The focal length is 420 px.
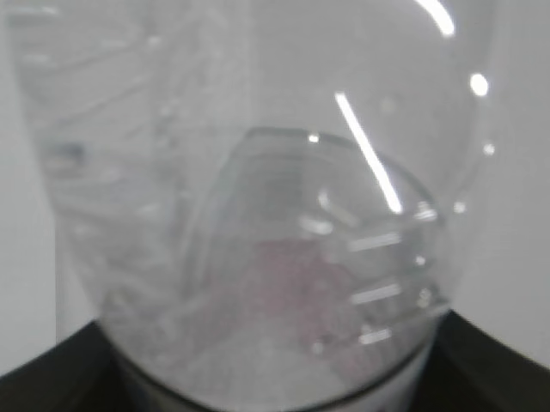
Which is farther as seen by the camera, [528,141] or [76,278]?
[76,278]

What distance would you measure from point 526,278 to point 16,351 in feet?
1.386

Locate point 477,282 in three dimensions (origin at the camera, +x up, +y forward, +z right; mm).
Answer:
(-68, 311, 147)

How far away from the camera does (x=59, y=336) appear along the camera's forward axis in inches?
18.13

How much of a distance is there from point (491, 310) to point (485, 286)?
17mm

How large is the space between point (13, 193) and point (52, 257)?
9.2cm

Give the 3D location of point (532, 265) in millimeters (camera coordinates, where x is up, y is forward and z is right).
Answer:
(-55, 313, 188)

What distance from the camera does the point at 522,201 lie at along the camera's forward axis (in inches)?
12.70

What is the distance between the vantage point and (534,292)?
0.308 metres

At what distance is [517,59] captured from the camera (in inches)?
13.67

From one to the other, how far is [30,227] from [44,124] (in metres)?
0.106

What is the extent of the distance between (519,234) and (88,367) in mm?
325

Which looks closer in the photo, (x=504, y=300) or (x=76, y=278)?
(x=504, y=300)

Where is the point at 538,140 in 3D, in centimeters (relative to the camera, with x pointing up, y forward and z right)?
(3.9, 33.4, 20.5)

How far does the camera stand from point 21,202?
0.376 meters

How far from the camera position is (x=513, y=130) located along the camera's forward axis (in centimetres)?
33.7

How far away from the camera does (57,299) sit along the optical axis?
461 millimetres

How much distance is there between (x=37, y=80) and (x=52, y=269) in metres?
0.194

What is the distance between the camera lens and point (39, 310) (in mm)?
411

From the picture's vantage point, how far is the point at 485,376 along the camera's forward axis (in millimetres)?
68
